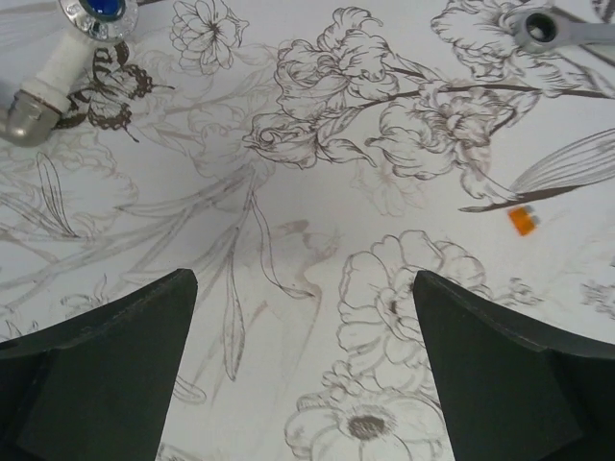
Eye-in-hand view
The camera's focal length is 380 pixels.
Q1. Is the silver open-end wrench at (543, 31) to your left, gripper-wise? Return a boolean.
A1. false

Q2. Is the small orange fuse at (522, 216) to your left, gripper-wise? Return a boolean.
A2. false

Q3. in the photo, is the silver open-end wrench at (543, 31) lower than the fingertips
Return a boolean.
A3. false

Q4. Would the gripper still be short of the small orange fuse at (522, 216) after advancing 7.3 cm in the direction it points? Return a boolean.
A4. true

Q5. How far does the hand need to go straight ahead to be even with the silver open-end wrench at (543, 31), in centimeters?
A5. about 22.4 cm

